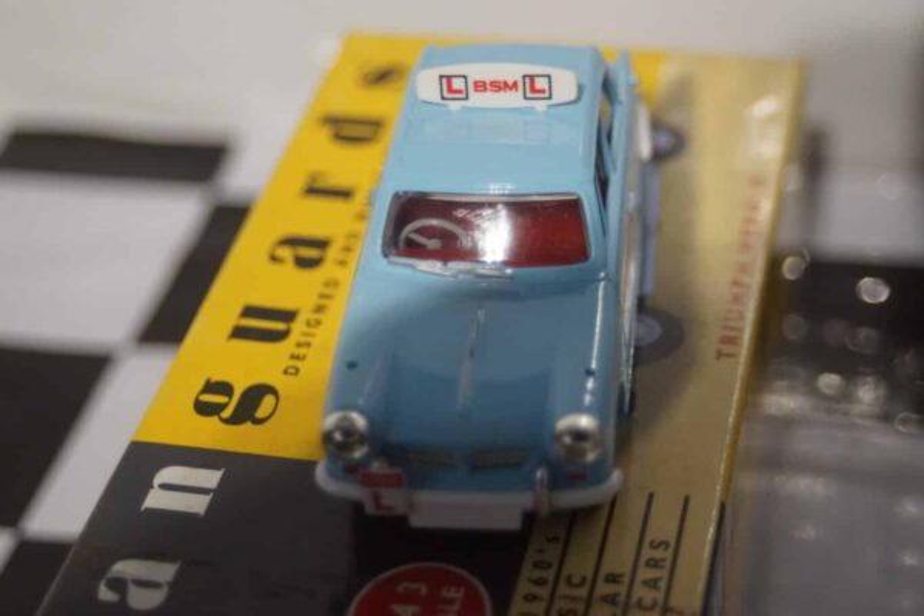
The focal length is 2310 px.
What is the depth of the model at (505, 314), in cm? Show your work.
Edge pixels: (517, 42), (462, 529)
Real span ~ 6.3 cm
Span in pixels = sqrt((517 - 462)**2 + (529 - 42)**2) = 490 px
Distance = focal length * real span / span in pixels = 2310 * 6.3 / 490 = 29.7 cm
